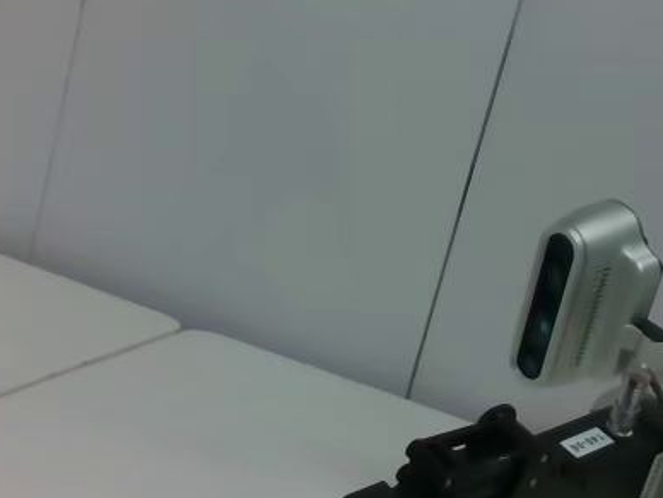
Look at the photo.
### What's the range from the camera to pixel <467, 93>? Give it in mm. Answer in a sentence.
The depth of pixel <467, 93> is 809 millimeters.

### Estimate how far from the lens pixel <284, 396> is. Give it in mm. Answer in a sentence.
From the lens, pixel <284, 396> is about 759 millimeters away.

### For pixel <552, 370> and pixel <286, 2>, which is farther from the camera? Answer in a sentence.
Of the two, pixel <552, 370> and pixel <286, 2>, the farther is pixel <286, 2>.

### Where along the depth axis is pixel <566, 377>, counting from the camera? Give it in mm. Answer in a sentence.
Pixel <566, 377> is at a depth of 509 millimeters.

### Report the depth value at pixel <135, 481>. Give it in mm. Answer in a sentence.
Pixel <135, 481> has a depth from the camera of 557 millimeters.

### I want to know how far pixel <446, 276> is from the camera. Give it in mm. Answer in a sentence.
Looking through the camera, pixel <446, 276> is about 832 millimeters away.

### distance pixel <446, 276> and pixel <286, 2>
Give it in mm. Answer in a sentence.
From pixel <446, 276> to pixel <286, 2> it is 254 millimeters.

